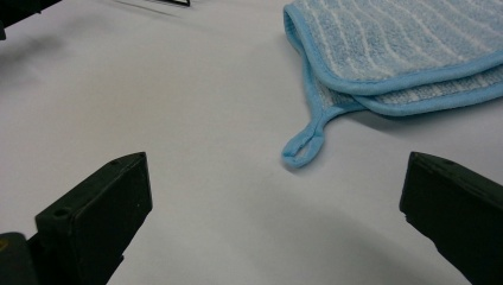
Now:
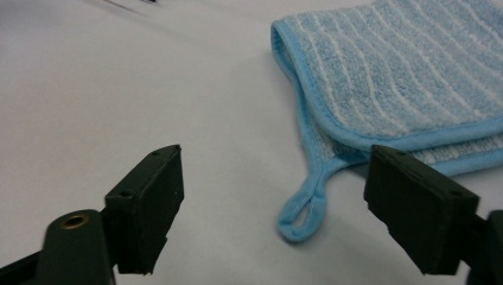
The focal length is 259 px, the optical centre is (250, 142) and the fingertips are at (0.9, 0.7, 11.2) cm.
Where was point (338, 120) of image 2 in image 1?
[334, 74]
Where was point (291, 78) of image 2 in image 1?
[299, 50]
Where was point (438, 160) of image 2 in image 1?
[422, 98]
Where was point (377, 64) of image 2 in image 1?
[372, 28]
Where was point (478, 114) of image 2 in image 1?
[461, 58]
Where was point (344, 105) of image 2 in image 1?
[341, 62]
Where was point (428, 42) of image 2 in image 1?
[423, 7]
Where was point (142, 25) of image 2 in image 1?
[179, 25]
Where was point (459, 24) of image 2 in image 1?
out of view
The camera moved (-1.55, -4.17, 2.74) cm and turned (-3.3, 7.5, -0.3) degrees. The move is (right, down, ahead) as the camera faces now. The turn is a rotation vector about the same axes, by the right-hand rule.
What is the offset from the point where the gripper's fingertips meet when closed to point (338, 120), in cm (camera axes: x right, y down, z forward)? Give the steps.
In image 1: (334, 74)
Lens distortion: small
Corrected for the turn = (334, 74) rotated by (3.3, -7.5, 0.3) degrees = (299, 61)
Disparity in y = 61 - 120 = -59 px
Pixels from centre = 61 - 142 = -81 px
Depth = (focal length × move down - pixels from centre × move ahead) / disparity = (259 × (-4.17) - (-81) × 2.74) / (-59) = (-1080.03 - (-221.94)) / (-59) = -858.09 / (-59) = 14.5 cm
Right of the camera = (x - centre x) × depth / focal length = (338 - 250) × 14.5 / 259 = 4.9 cm
Down from the camera = (y - centre y) × depth / focal length = (120 - 142) × 14.5 / 259 = -1.2 cm
From the fingertips = (right, down, depth) - fingertips = (4.9, -1.2, 14.5) - (0.9, 0.7, 11.2) = (4.0, -1.9, 3.3) cm
Between the fingers? no
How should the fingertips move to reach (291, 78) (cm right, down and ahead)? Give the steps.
In image 1: (299, 50)
Lens distortion: small
Corrected for the turn = (299, 50) rotated by (3.3, -7.5, 0.3) degrees = (266, 35)
Disparity in y = 35 - 78 = -43 px
Pixels from centre = 35 - 142 = -107 px
Depth = (focal length × move down - pixels from centre × move ahead) / disparity = (259 × (-4.17) - (-107) × 2.74) / (-43) = (-1080.03 - (-293.18)) / (-43) = -786.85 / (-43) = 18.3 cm
Right of the camera = (x - centre x) × depth / focal length = (291 - 250) × 18.3 / 259 = 2.9 cm
Down from the camera = (y - centre y) × depth / focal length = (78 - 142) × 18.3 / 259 = -4.5 cm
From the fingertips = (right, down, depth) - fingertips = (2.9, -4.5, 18.3) - (0.9, 0.7, 11.2) = (2.0, -5.2, 7.1) cm
Between the fingers? no
